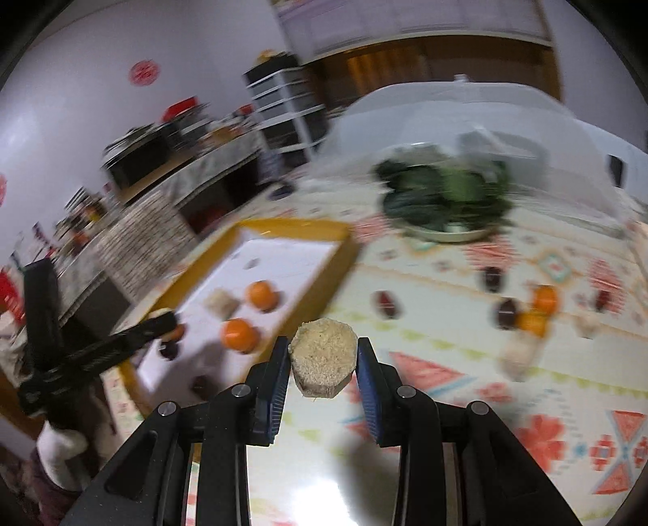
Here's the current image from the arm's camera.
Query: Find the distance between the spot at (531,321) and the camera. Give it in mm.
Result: Depth: 146 mm.
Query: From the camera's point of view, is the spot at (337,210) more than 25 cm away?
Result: yep
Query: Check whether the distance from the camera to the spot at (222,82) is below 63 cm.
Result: nope
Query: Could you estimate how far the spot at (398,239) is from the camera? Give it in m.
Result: Close to 0.315 m.
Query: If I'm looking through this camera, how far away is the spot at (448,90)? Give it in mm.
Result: Approximately 328 mm.
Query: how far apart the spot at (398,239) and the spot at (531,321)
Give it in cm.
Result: roughly 20.3 cm
